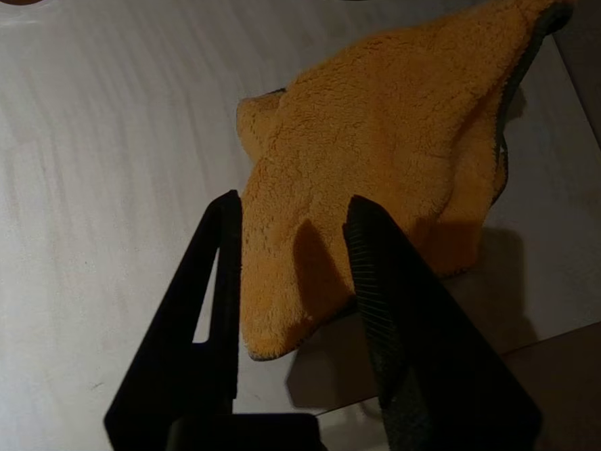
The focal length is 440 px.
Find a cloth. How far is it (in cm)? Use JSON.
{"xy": [373, 156], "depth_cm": 19.9}
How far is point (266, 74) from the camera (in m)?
0.26
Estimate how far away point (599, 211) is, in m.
0.24
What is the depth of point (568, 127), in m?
0.24
